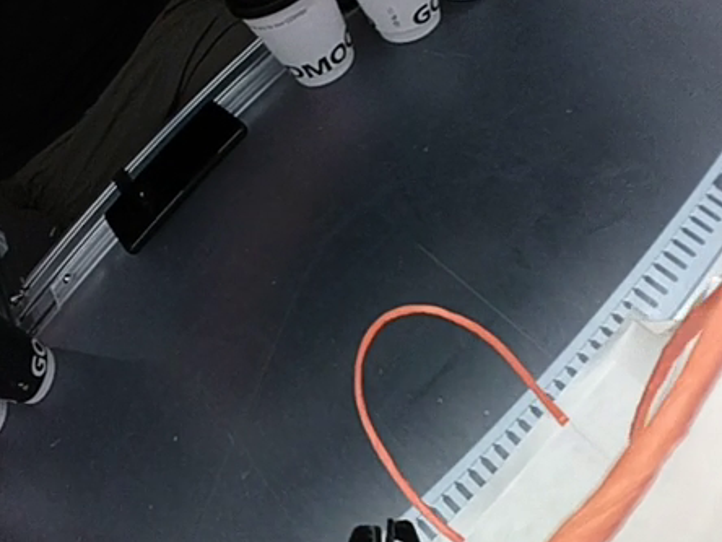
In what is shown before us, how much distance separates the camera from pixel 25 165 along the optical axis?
0.689m

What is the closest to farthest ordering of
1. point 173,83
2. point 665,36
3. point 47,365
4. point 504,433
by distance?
point 504,433 → point 665,36 → point 47,365 → point 173,83

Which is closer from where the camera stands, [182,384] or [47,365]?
[182,384]

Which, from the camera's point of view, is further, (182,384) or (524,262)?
(182,384)

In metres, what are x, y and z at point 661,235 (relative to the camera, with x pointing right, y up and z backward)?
(0.195, 0.023, -0.329)

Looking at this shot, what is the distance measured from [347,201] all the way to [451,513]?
23.9 cm

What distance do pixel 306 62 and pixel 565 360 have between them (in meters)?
0.322

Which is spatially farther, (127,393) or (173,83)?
(173,83)

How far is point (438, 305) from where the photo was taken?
368 mm

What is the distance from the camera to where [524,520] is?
0.961 ft

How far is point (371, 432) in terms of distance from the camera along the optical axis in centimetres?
34.8

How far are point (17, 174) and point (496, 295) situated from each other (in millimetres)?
693

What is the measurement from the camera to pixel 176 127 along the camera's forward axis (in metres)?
0.537

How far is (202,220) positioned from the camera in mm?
476

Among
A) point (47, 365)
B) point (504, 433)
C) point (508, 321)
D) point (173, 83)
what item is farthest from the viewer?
point (173, 83)

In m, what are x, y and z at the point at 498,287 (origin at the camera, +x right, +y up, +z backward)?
(0.089, -0.011, -0.358)

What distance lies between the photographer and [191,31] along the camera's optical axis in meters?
0.668

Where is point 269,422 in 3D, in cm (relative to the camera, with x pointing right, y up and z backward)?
(-6.4, -10.5, -37.8)

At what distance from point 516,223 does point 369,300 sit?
0.372 feet

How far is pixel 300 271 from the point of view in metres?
0.419

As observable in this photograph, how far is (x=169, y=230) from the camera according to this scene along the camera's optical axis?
0.488m

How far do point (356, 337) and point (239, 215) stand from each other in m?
0.158

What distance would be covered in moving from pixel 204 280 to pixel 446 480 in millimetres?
250
